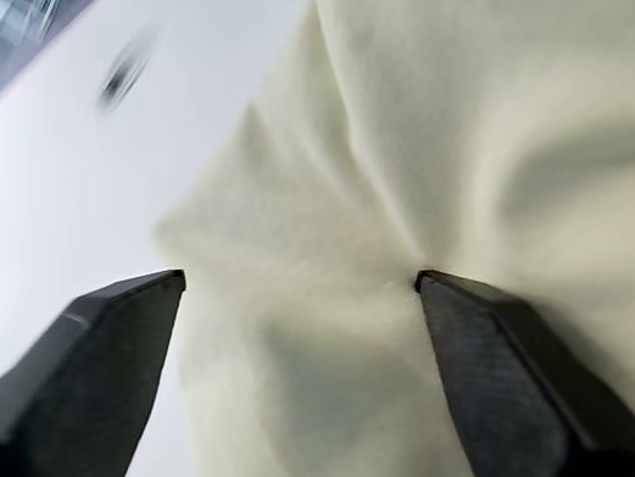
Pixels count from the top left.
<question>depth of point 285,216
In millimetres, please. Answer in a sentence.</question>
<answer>Looking through the camera, point 285,216 is about 116 millimetres away.</answer>
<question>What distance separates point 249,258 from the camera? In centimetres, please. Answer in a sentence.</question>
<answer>Relative to the camera, point 249,258 sits at a depth of 11.8 centimetres.</answer>
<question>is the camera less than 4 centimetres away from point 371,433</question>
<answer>No</answer>
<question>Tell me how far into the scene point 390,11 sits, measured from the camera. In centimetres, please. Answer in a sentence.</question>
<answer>From where the picture was taken, point 390,11 is about 10.4 centimetres away.</answer>
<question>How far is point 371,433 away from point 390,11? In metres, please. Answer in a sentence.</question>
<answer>As the crow flies, point 371,433 to point 390,11 is 0.108 metres.</answer>
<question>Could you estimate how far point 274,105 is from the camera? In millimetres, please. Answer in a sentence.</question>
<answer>Looking through the camera, point 274,105 is about 131 millimetres away.</answer>
